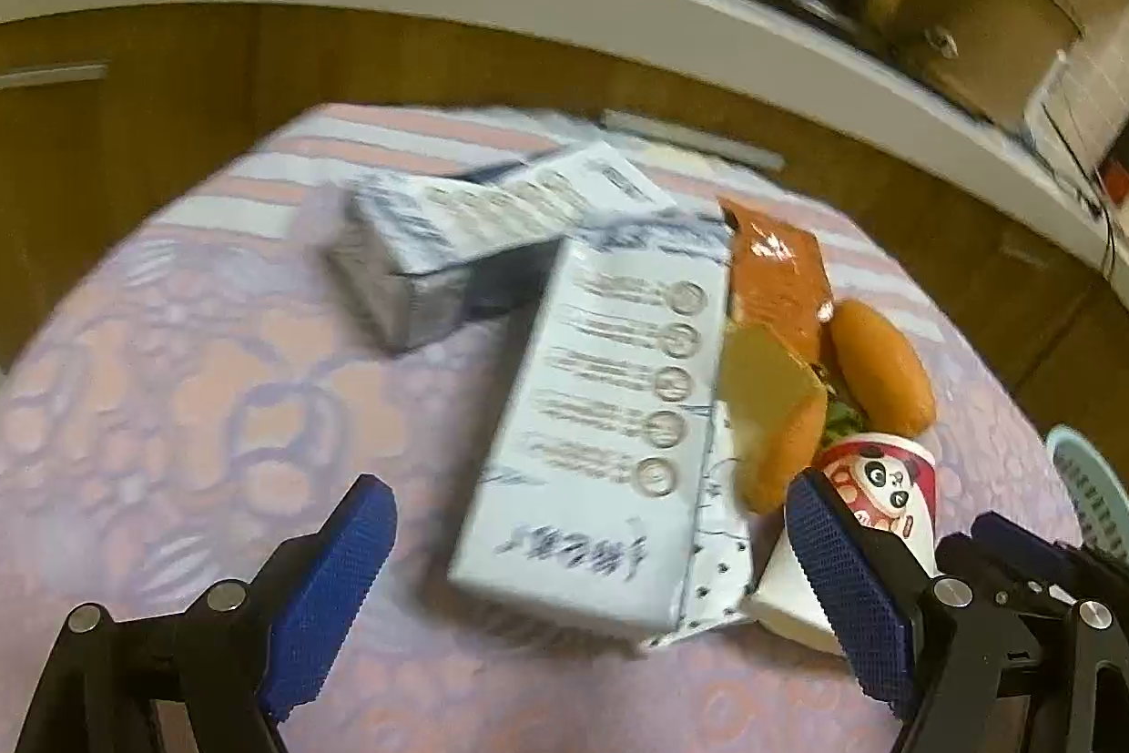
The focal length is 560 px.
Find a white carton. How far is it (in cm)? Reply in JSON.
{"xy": [580, 524], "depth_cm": 12.7}
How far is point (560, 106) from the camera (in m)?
0.333
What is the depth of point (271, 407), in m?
0.156
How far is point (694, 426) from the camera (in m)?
0.147
